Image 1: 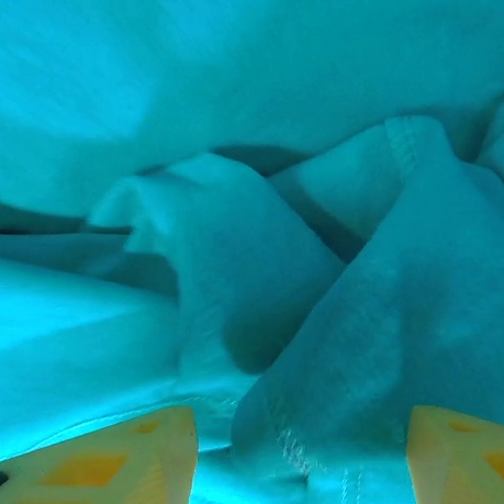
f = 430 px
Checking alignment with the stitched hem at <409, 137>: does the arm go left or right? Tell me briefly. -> Right.
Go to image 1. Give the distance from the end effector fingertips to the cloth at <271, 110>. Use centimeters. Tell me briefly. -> Approximately 8.7 cm.
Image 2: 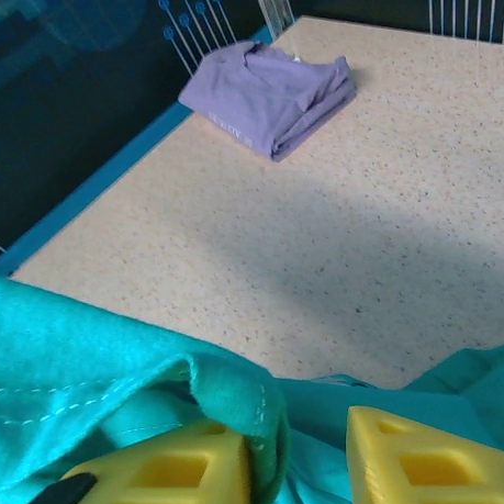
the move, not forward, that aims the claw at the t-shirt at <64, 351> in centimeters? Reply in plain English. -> 5.2 cm left and 1.4 cm up in the gripper's own frame.
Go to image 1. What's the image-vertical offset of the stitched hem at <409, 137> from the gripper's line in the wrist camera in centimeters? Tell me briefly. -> Looks like 5.2 cm up.
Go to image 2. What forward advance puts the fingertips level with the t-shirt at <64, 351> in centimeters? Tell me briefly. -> The t-shirt at <64, 351>: 0.7 cm.
